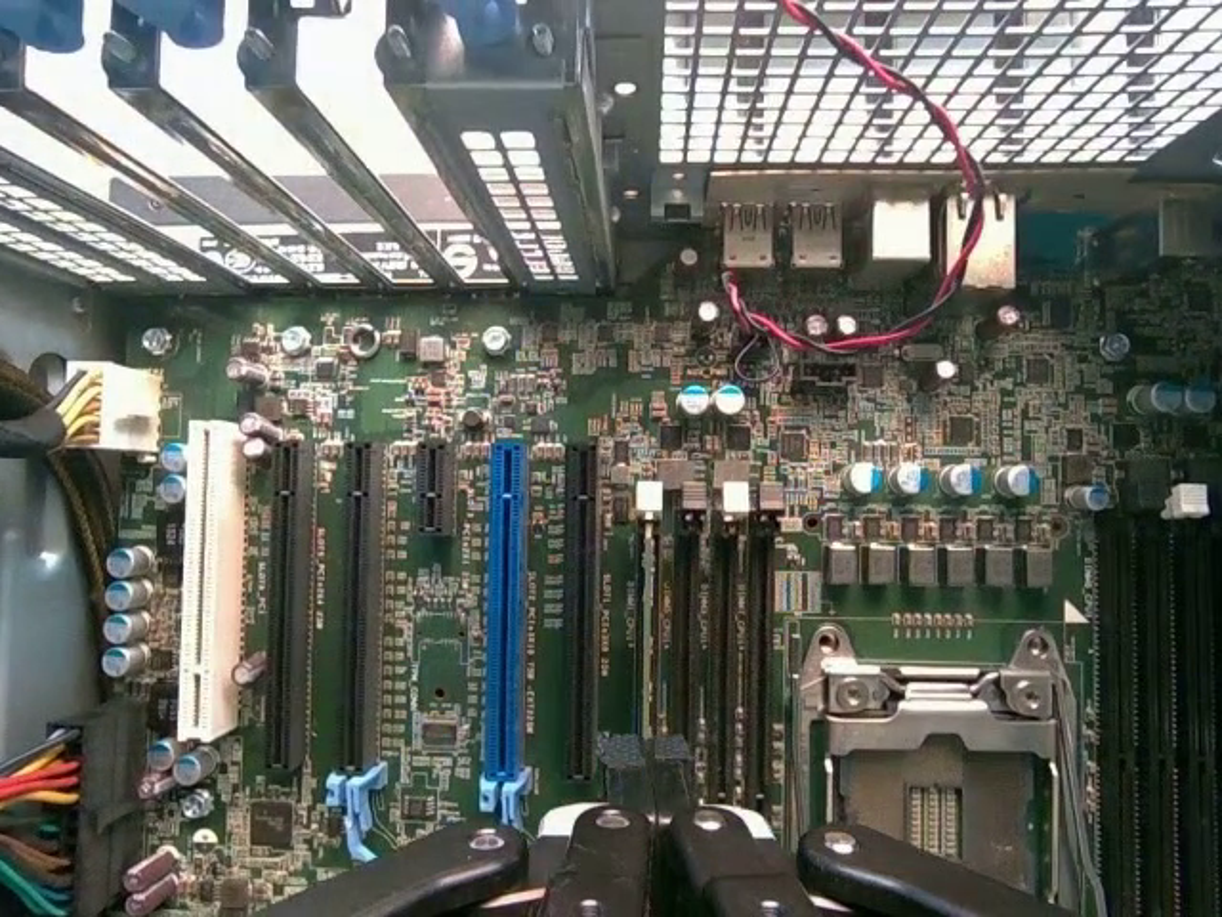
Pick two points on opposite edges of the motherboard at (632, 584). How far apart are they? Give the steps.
True size ≈ 26.7 cm
Edges: (150, 592), (1097, 577)
Size in the image = √((1097 - 150)² + (592 - 577)²) = 947 px
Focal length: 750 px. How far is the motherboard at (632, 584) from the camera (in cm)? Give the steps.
Distance = focal length · true size / size in the image = 750 · 26.7 / 947 = 21.1 cm
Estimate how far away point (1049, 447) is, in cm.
20.7
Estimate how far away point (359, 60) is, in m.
0.109
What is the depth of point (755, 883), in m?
0.081
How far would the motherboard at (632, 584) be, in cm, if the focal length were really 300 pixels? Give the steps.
Distance = focal length · true size / size in the image = 300 · 26.7 / 947 = 8.5 cm
